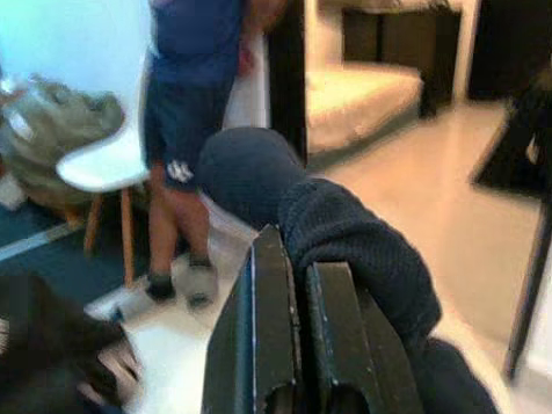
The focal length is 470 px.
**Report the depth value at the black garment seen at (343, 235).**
0.096 m

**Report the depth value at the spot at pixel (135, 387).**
0.380 m

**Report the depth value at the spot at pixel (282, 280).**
0.082 m

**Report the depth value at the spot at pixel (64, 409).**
0.302 m

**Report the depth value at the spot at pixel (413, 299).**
0.100 m

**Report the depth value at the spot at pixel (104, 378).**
0.351 m

